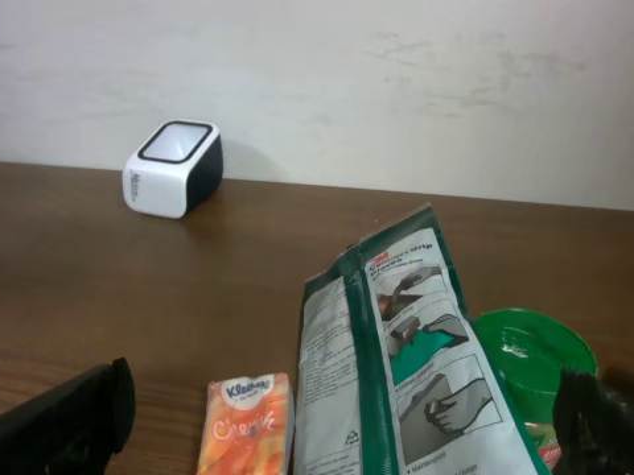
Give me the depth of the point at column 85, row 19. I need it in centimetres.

about 57.2 cm

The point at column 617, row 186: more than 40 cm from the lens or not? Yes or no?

yes

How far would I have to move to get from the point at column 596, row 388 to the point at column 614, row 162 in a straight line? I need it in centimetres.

about 60.3 cm

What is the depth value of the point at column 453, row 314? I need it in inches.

about 9.6 in

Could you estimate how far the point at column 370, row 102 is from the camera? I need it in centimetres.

about 56.6 cm

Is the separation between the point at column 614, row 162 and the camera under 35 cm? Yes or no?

no

